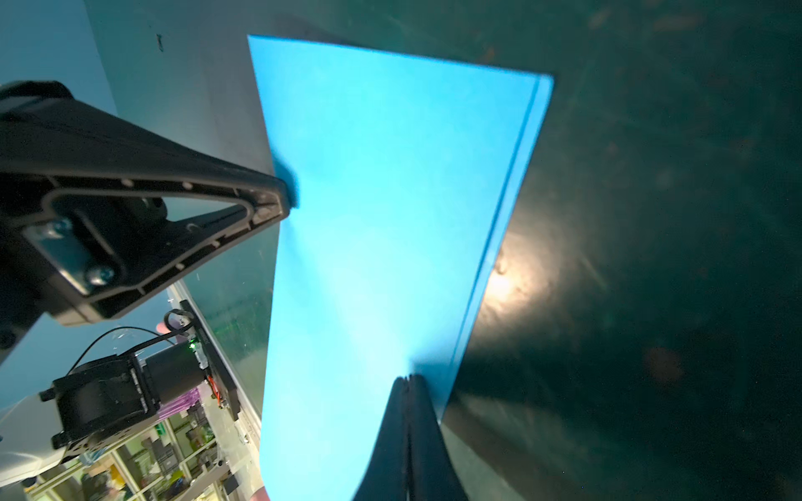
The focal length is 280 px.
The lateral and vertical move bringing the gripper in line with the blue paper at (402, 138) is 0.0 in to the right and 3.0 in up.
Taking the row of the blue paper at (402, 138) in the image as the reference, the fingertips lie below it.
